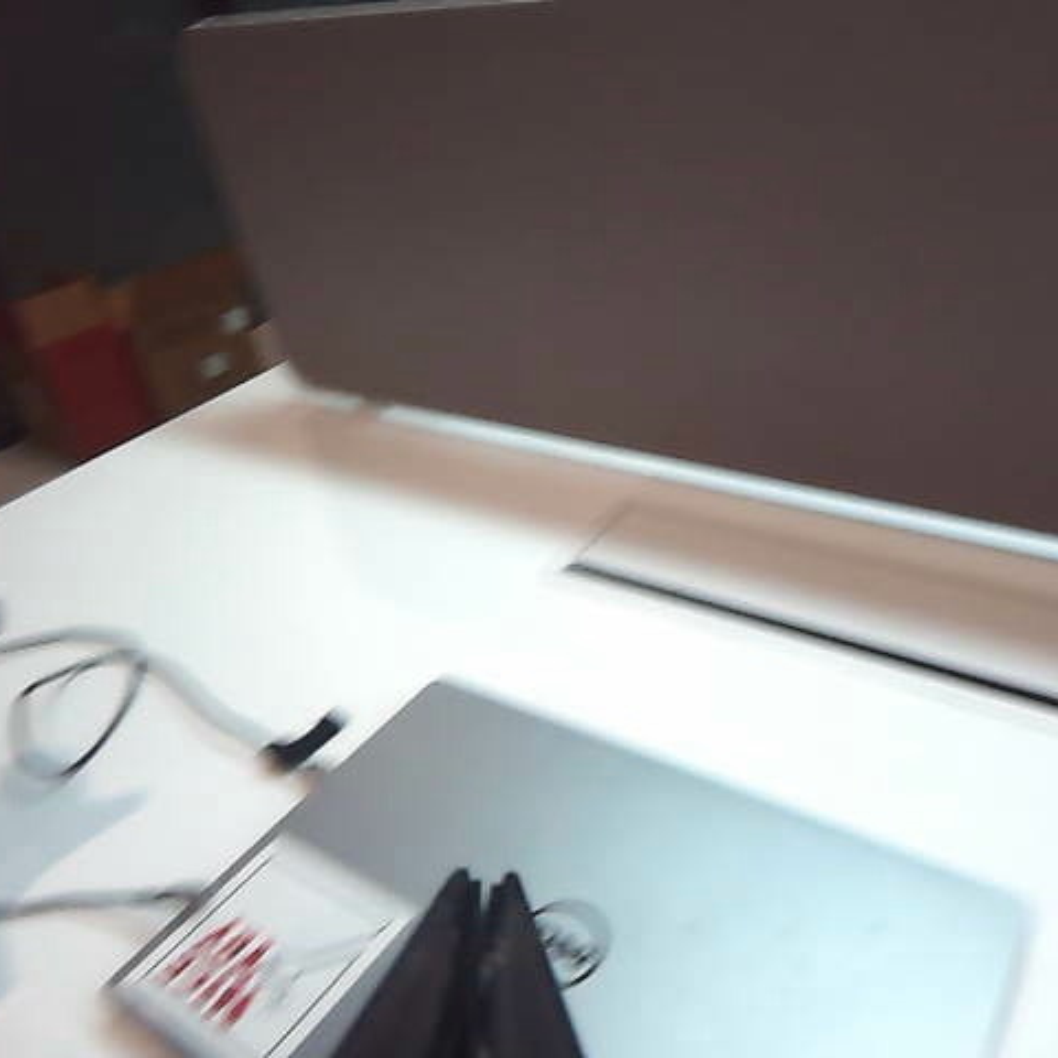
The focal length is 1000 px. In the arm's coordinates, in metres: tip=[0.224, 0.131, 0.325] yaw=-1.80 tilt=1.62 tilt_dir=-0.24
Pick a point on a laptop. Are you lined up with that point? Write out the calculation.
Laptop: pixel (715, 924)
Spot straight below the gripper: below the image
Offset right in the image ≈ 0.036 m
Offset up in the image ≈ 0.222 m
Image right, in the arm's axes = (cos(yaw), sin(yaw)) = (cos(-1.80), sin(-1.80)) = (-0.227, -0.974)
Image up, in the arm's axes = (-sin(yaw), cos(yaw)) = (0.974, -0.227)
Move = offset right × image right + offset up × image up = 0.036 × (-0.227, -0.974) + 0.222 × (0.974, -0.227) = (0.208, -0.085) m
New position = tip + move = (0.224, 0.131) + (0.208, -0.085) = (0.432, 0.046) m
Distance to move = √(0.208² + (-0.085)²) = 0.225 m
Lined up (within 0.02 m)? 0.225 ≥ 0.02, so no
